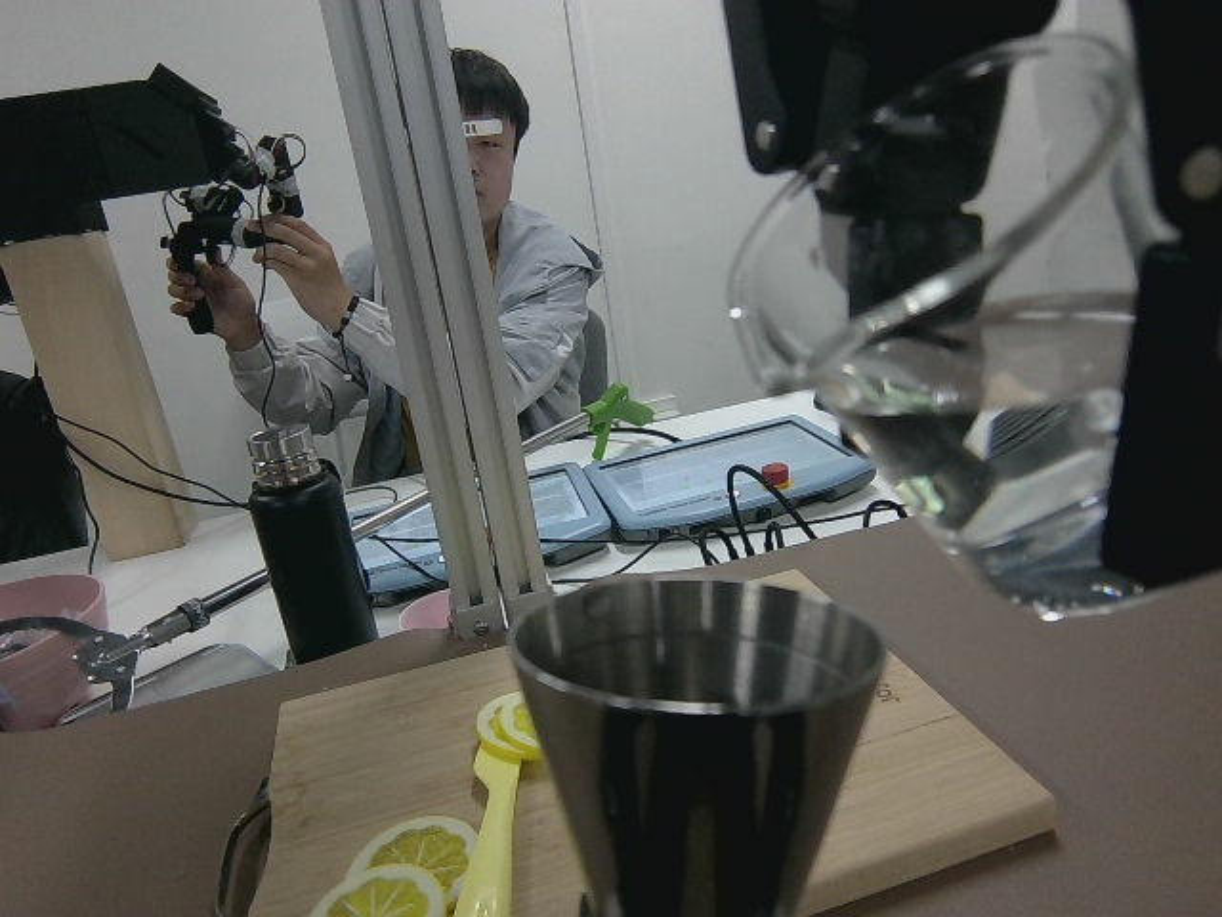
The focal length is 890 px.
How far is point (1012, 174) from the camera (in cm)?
10.8
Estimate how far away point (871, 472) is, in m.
0.97
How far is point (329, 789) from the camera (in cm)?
43.3
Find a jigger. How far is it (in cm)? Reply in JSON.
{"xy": [697, 660], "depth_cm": 17.5}
